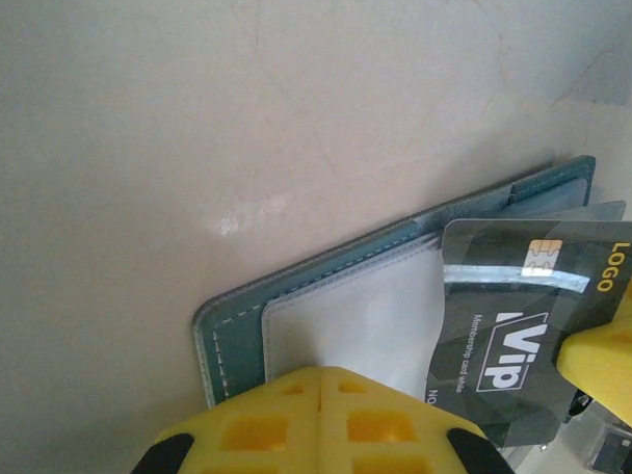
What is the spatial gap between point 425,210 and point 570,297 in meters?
0.051

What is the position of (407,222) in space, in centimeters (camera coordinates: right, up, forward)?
(2.3, 0.3, 10.1)

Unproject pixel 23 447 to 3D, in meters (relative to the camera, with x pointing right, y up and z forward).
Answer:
(-0.044, -0.032, 0.061)

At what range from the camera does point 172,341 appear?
7.1 cm

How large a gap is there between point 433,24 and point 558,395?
12.3 centimetres

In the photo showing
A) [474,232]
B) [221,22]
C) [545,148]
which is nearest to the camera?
[221,22]

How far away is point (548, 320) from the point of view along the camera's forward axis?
0.390ft

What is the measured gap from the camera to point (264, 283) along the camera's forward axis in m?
0.078

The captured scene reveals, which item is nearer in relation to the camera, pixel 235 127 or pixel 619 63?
pixel 235 127

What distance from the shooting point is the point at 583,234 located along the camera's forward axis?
10.7 cm

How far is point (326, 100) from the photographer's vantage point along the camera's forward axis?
74 millimetres

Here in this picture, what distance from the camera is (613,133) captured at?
18.1 cm

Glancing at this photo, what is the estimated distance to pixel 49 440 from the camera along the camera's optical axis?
63 millimetres

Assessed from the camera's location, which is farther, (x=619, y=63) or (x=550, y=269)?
(x=619, y=63)

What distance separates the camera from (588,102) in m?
0.151

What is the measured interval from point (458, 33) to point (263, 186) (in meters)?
0.058

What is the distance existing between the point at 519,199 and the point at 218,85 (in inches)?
4.22

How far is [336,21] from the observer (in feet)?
0.226

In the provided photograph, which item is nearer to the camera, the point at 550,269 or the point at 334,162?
the point at 334,162

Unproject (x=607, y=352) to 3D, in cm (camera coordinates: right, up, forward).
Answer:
(8.0, -3.2, 11.2)

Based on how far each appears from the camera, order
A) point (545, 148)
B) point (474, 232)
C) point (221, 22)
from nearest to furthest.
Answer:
point (221, 22)
point (474, 232)
point (545, 148)

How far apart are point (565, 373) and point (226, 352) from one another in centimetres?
10.7

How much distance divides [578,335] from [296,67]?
4.42 inches
